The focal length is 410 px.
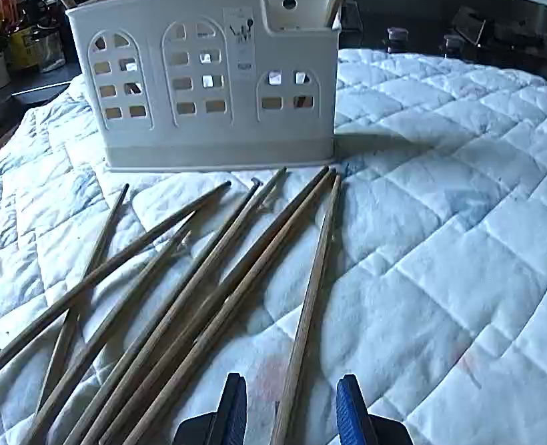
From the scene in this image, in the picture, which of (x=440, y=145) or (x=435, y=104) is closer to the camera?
(x=440, y=145)

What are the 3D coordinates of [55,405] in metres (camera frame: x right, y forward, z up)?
(-0.105, 0.161, -0.083)

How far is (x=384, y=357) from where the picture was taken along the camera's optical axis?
0.180 meters

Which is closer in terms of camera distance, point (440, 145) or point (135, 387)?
point (135, 387)

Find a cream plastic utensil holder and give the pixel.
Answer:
(209,77)

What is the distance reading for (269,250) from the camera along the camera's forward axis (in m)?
0.233

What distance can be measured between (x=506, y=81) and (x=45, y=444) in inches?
24.95

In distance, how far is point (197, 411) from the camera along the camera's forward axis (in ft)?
0.531

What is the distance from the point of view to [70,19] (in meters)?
0.247

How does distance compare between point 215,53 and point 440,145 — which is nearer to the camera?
point 215,53

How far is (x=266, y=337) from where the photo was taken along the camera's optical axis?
0.634ft

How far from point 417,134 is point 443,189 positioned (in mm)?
92

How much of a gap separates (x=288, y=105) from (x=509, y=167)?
0.197m

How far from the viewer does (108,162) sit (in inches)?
13.01

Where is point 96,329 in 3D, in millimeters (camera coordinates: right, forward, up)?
(-92, 194, -53)

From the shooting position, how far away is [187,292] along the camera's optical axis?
0.695 ft

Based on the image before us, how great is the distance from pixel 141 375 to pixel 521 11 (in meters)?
1.217

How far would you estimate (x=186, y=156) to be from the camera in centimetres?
31.3
